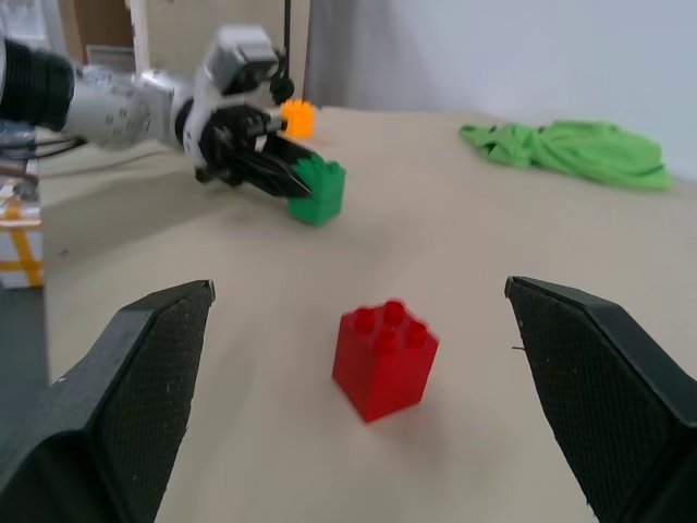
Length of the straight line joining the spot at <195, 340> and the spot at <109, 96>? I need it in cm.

Estimated: 32.4 centimetres.

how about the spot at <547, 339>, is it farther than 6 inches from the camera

nope

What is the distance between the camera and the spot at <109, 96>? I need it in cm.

About 33.5 centimetres.

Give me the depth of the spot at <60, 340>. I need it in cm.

The depth is 20.7 centimetres.

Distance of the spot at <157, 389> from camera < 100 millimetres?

yep

